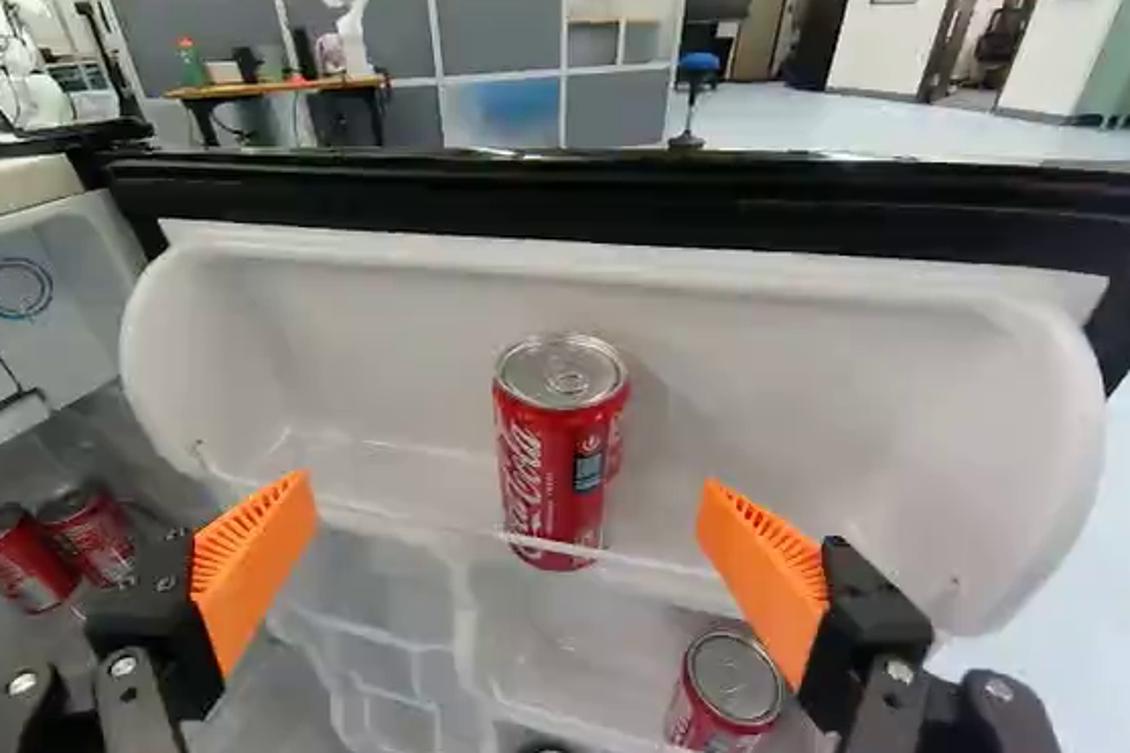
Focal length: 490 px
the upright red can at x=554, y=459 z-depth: 190 millimeters
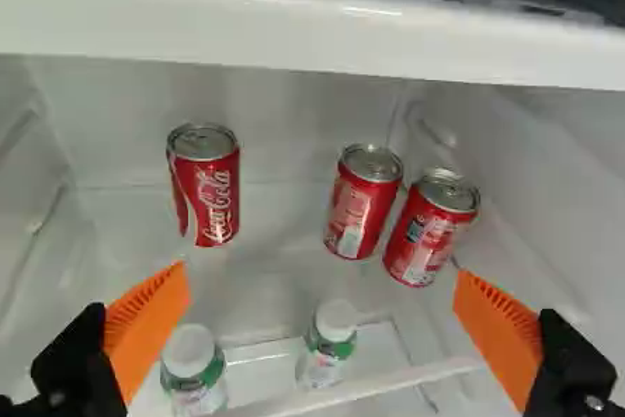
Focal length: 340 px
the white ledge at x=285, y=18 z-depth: 69 millimeters
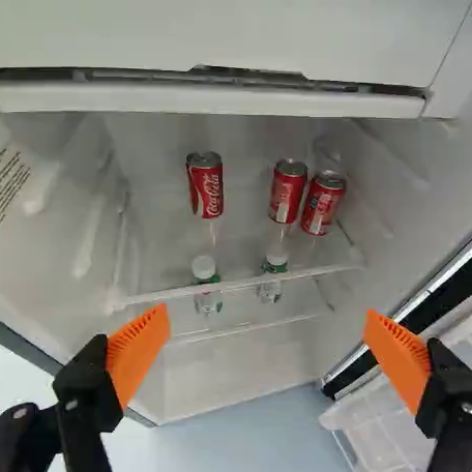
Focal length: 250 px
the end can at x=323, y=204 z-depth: 406 millimeters
